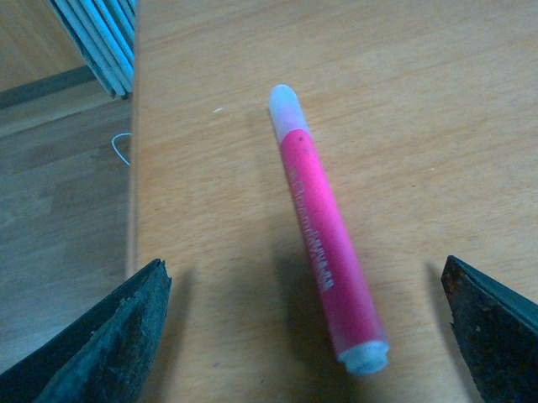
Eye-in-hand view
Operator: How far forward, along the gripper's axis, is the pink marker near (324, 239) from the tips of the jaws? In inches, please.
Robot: 0.7 inches
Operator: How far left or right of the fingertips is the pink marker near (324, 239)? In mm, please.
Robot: 11 millimeters right
